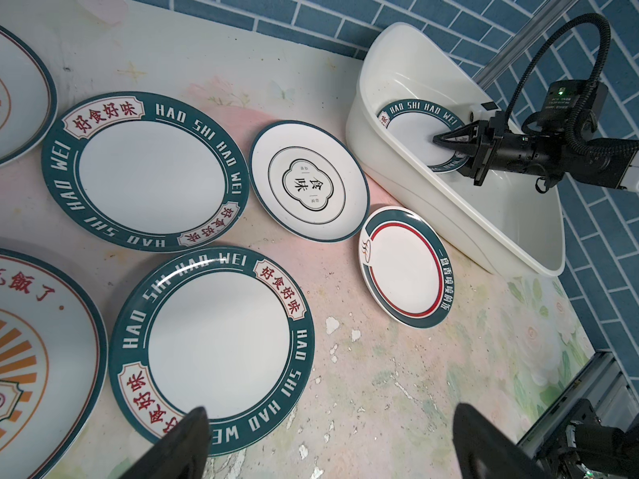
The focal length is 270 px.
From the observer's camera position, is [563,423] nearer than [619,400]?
Yes

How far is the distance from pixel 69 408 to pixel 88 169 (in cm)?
20.1

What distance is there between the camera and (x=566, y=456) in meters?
0.382

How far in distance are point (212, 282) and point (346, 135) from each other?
0.970 ft

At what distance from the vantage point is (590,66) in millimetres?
572

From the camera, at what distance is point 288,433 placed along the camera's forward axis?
264 mm

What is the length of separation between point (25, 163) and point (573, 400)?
84.5cm

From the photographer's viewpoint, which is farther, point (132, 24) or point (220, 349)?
point (132, 24)

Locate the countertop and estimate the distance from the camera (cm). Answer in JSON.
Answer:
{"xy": [372, 373], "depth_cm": 32.4}

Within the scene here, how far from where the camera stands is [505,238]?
39.6 cm

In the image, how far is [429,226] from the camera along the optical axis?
44.3 cm

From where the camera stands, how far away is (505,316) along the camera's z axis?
1.555 feet

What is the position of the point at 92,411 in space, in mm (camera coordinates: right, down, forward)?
(-174, 124, 207)

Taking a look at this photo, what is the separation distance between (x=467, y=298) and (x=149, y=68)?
1.822ft

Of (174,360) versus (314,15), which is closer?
(174,360)

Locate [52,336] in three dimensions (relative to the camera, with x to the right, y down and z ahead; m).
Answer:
(-0.213, 0.073, 0.220)

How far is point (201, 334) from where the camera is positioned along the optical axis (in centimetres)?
26.6

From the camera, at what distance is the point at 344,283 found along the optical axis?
1.169 ft
